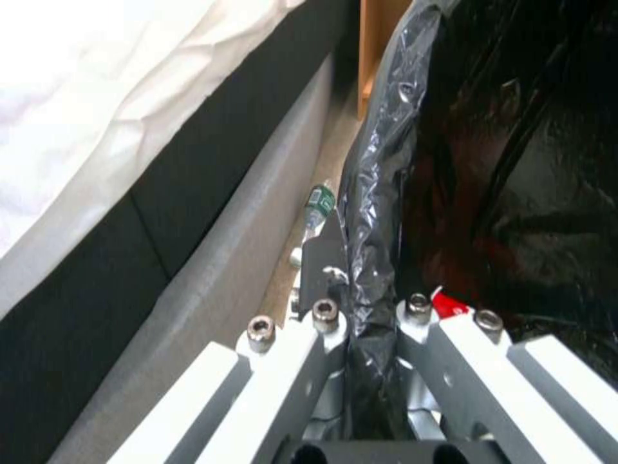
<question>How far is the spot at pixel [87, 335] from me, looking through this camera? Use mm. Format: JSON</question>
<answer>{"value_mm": 284}</answer>
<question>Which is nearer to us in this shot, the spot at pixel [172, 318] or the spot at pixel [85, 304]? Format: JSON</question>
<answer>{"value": "spot at pixel [85, 304]"}</answer>
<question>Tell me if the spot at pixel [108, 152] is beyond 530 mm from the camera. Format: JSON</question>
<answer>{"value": false}</answer>
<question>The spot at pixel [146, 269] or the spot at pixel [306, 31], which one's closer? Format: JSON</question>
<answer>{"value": "spot at pixel [146, 269]"}</answer>
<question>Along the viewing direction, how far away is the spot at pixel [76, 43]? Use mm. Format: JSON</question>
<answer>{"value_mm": 184}</answer>
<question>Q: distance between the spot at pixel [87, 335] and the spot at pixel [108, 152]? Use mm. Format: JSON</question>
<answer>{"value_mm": 139}</answer>
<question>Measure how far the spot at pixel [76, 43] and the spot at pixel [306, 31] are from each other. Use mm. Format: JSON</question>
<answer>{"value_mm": 464}</answer>
